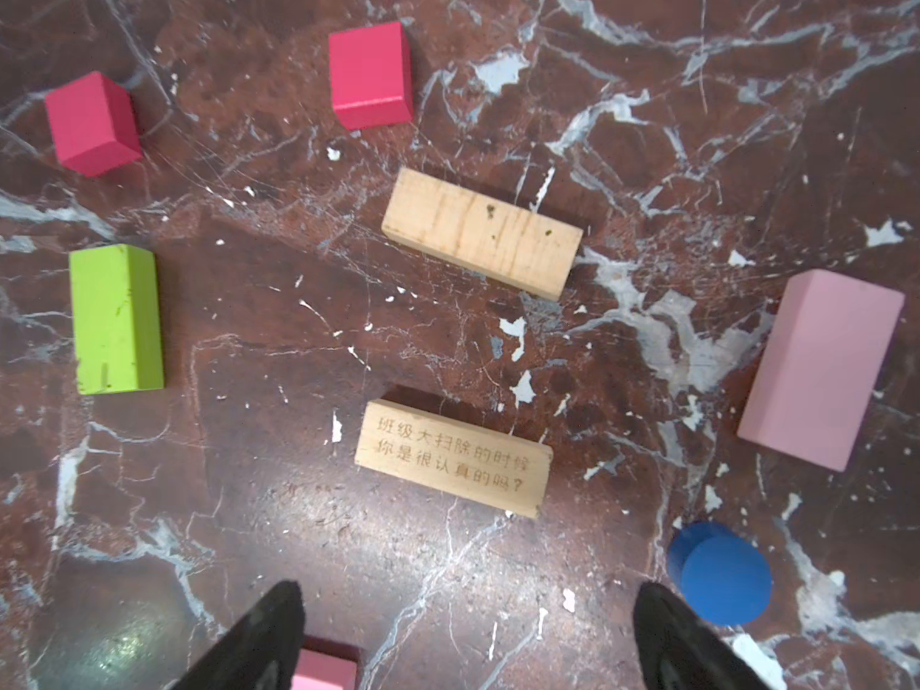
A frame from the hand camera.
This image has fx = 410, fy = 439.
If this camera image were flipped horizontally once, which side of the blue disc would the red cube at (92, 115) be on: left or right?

right

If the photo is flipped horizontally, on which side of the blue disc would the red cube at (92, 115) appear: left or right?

right

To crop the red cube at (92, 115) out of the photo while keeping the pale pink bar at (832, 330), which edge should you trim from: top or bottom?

top

